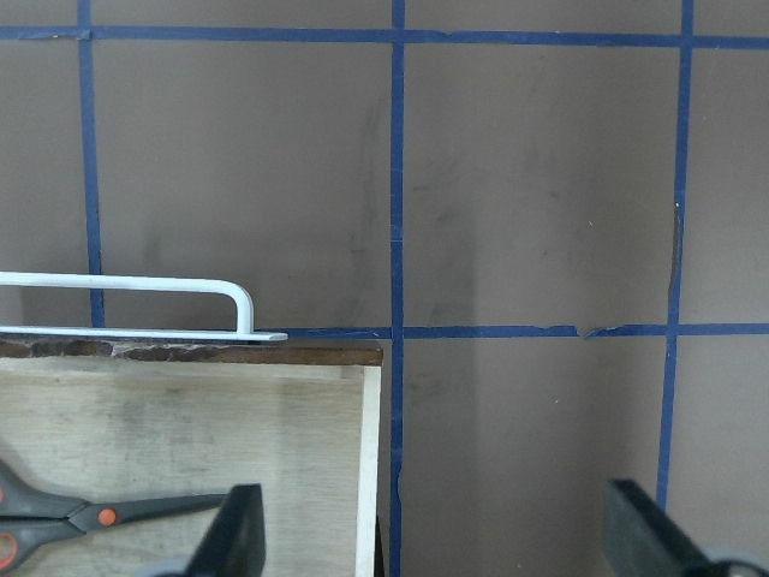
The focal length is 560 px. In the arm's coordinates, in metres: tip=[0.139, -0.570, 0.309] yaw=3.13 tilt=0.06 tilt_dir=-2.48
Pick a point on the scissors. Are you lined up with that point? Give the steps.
Scissors: pixel (36, 517)
Where the gripper would land: (386, 337)
Offset right in the picture ≈ -0.221 m
Offset up in the picture ≈ -0.088 m
Picture right, in the arm's axes = (cos(yaw), sin(yaw)) = (cos(3.13), sin(3.13)) = (-1.000, 0.012)
Picture up, in the arm's axes = (-sin(yaw), cos(yaw)) = (-0.012, -1.000)
Move = offset right × picture right + offset up × picture up = -0.221 × (-1.000, 0.012) + (-0.088) × (-0.012, -1.000) = (0.222, 0.085) m
Target = tip + move = (0.139, -0.570) + (0.222, 0.085) = (0.361, -0.485) m
Distance to move = √(0.222² + 0.085²) = 0.238 m
Lined up (within 0.02 m)? 0.238 ≥ 0.02, so no
